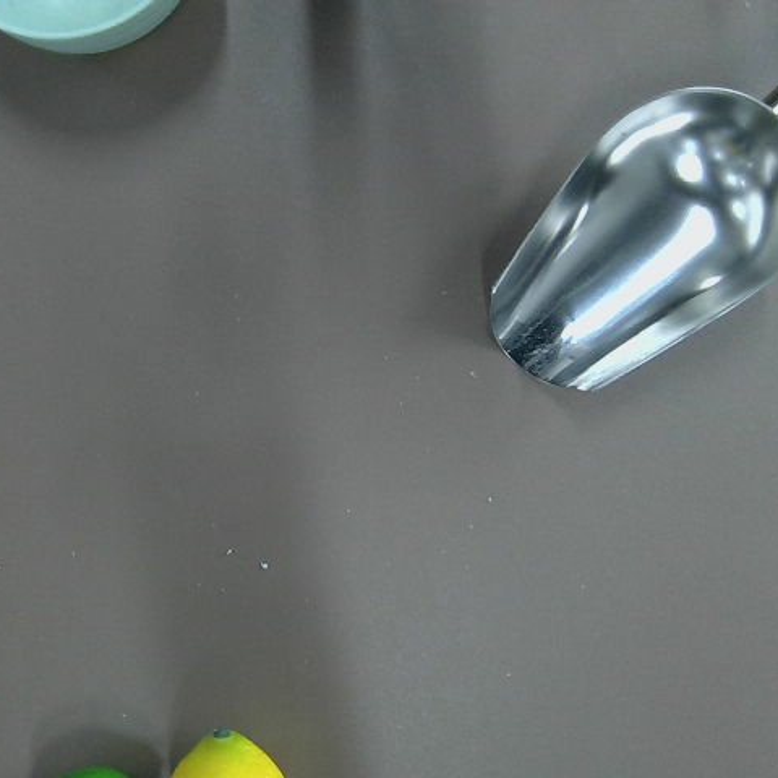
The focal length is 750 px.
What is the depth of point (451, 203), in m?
0.38
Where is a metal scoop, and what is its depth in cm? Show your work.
Pixel: (647, 237)
Opposite edges: (608, 130), (724, 313)
Span in the image = sqrt((724 - 608)**2 + (313 - 130)**2) = 217 px
Physical span ~ 10.1 cm
Distance = focal length * physical span / span in the image = 750 * 10.1 / 217 = 34.9 cm
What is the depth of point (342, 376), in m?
0.39
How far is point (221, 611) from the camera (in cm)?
38.8
